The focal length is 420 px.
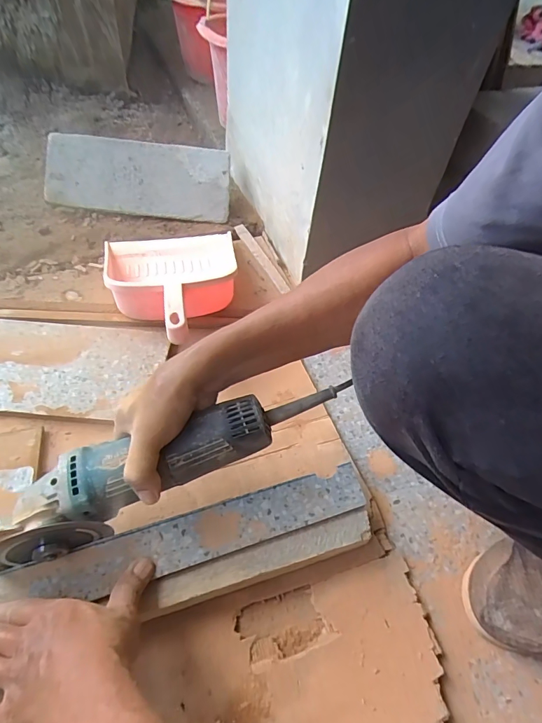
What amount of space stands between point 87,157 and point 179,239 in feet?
0.750

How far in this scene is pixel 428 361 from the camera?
8.31 inches

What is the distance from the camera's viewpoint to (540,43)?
96.8 centimetres

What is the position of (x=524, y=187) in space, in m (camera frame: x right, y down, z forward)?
(0.157, -0.108, 0.259)

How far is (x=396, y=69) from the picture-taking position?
0.500 meters

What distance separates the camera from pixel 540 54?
96.6cm

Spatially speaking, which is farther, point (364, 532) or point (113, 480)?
point (364, 532)

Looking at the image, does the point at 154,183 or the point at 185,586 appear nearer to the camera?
the point at 185,586

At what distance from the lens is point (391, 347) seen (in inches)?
8.93

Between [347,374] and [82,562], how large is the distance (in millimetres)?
407

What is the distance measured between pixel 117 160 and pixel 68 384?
45.1 cm

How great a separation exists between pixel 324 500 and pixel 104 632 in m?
0.235

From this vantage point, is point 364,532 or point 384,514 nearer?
point 364,532

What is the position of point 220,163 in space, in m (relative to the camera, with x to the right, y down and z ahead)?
(-0.094, -0.372, 0.787)

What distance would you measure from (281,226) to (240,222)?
0.377 feet

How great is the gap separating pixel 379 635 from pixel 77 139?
2.861 feet

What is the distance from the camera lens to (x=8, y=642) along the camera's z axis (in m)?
0.318

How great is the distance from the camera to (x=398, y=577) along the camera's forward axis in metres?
0.444

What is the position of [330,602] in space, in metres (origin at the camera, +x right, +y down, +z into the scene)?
(0.061, 0.247, 0.428)

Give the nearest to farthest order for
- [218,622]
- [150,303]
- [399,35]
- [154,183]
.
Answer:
[218,622], [399,35], [150,303], [154,183]

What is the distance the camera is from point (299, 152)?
60.5 centimetres

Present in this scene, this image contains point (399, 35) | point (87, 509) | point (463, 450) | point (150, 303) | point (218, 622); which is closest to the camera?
point (463, 450)

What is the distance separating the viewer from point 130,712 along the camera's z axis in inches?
8.55
